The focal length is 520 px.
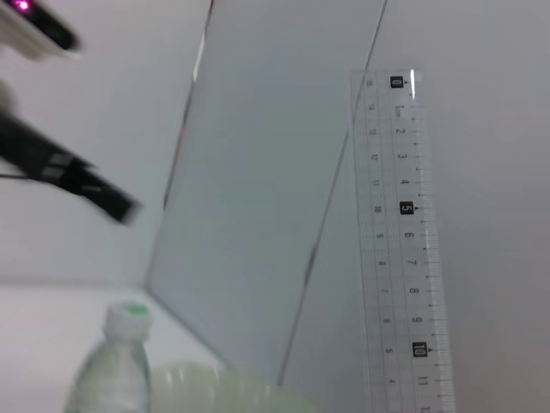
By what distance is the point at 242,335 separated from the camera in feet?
2.44

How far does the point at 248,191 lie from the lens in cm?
76.8

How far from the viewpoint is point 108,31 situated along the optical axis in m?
0.83

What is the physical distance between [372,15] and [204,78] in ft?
1.17

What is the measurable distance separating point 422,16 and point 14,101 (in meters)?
0.60

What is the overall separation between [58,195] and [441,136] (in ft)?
2.03

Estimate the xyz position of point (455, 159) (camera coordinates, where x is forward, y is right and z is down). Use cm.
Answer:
(52.6, 17.5, -4.8)

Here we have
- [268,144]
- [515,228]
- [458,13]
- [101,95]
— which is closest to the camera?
[515,228]

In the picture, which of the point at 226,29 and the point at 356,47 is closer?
the point at 356,47

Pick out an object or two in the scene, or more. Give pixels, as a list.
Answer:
- clear ruler [400, 241]

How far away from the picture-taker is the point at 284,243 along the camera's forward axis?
2.293 feet

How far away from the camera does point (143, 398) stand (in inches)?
14.84

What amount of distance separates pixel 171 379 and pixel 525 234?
0.39 meters

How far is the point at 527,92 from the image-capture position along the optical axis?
0.48 m

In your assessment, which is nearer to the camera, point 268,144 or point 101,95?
point 268,144

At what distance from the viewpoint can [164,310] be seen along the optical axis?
35.92 inches

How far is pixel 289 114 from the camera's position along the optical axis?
2.364 feet

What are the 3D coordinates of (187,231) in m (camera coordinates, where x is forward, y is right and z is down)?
(0.884, -0.157, 0.041)
